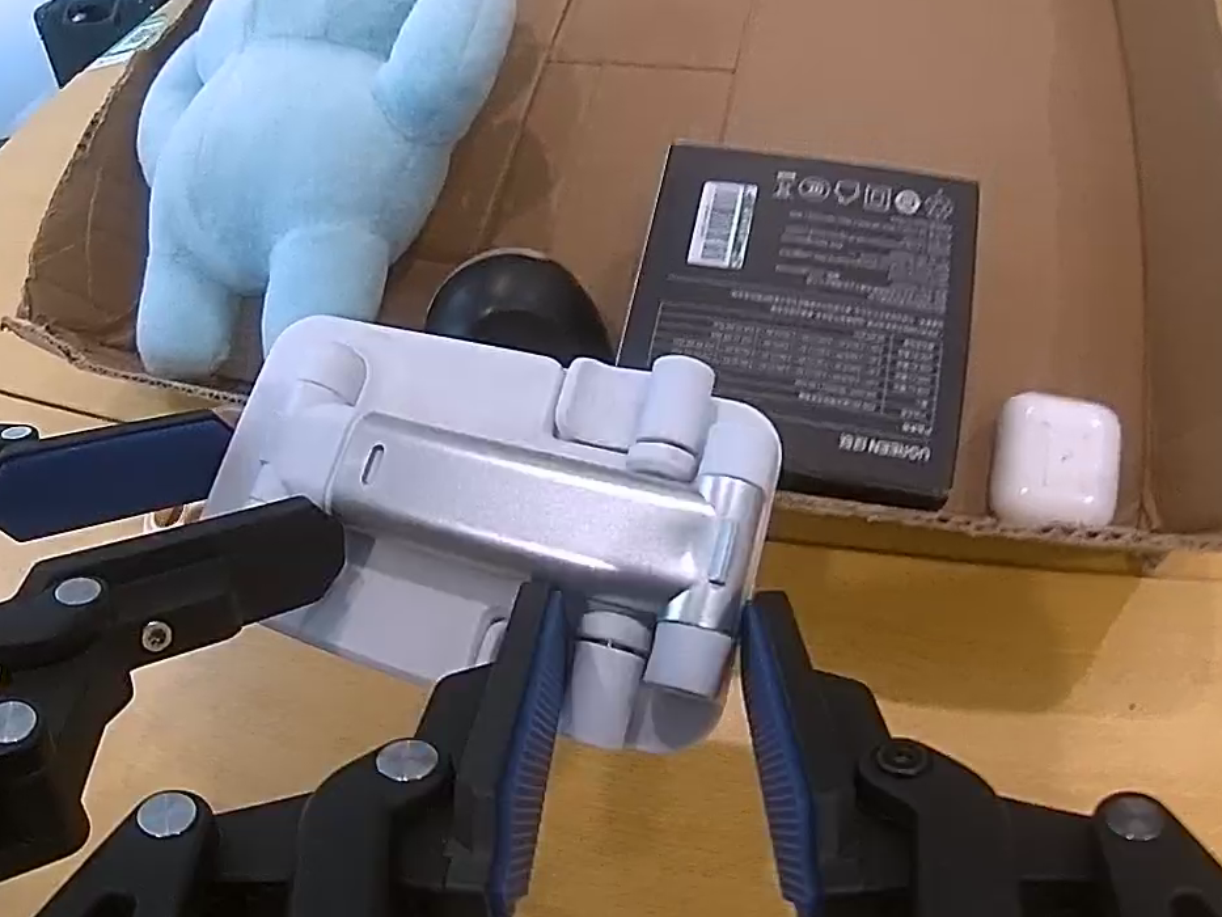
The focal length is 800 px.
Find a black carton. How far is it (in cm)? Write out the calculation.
Pixel: (810, 316)
Edges: (630, 301), (968, 347)
Size in pixels = √((968 - 630)² + (347 - 301)²) = 341 px
Actual size ≈ 9.8 cm
Depth = focal length × actual size / size in pixels = 800 × 9.8 / 341 = 23.0 cm
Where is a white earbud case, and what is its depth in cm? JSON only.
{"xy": [1055, 455], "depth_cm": 21.7}
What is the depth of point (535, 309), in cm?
23.6
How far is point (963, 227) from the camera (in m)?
0.220
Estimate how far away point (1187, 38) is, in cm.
21.7
